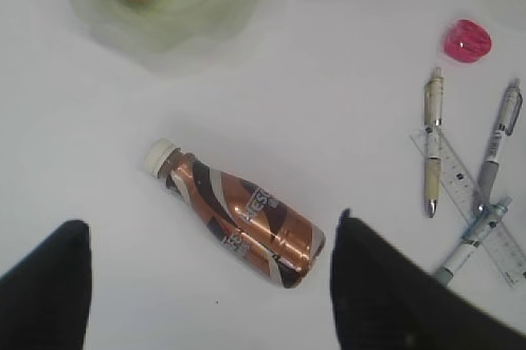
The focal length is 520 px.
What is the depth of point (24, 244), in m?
0.461
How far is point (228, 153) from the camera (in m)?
0.490
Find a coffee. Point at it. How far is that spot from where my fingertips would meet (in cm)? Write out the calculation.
Where the fingertips would meet: at (211, 255), depth ≈ 12.0 cm
Coffee: at (233, 213), depth ≈ 42.2 cm
Forward = object depth - fingertip depth = 42.2 - 12.0 = 30.2 cm
Right of the fingertips ≈ 2.3 cm
Down from the fingertips ≈ 4.5 cm
Straight-line distance = √(forward² + right² + down²) = √(30.2² + 2.3² + 4.5²) = 30.6 cm
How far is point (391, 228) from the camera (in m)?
0.478
